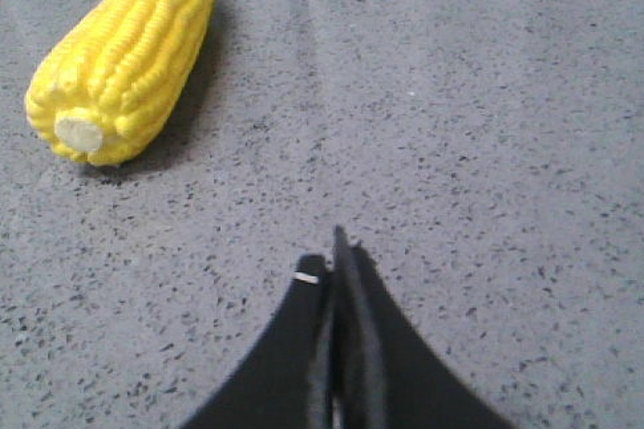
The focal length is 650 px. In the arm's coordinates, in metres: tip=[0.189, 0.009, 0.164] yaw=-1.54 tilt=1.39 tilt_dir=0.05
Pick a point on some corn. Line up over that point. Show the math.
Corn: pixel (104, 92)
Going straight down, the gripper lands: below the image
Gap right in the image: about -0.085 m
Gap up in the image: about 0.124 m
Image right, in the arm's axes = (cos(yaw), sin(yaw)) = (cos(-1.54), sin(-1.54)) = (0.031, -1.000)
Image up, in the arm's axes = (-sin(yaw), cos(yaw)) = (1.000, 0.031)
Move = gap right * image right + gap up * image up = -0.085 * (0.031, -1.000) + 0.124 * (1.000, 0.031) = (0.121, 0.089) m
New position = tip + move = (0.189, 0.009) + (0.121, 0.089) = (0.310, 0.098) m
Length of the move = sqrt(0.121^2 + 0.089^2) = 0.150 m
Lined up already (within 0.02 m)? 0.150 >= 0.02, so no
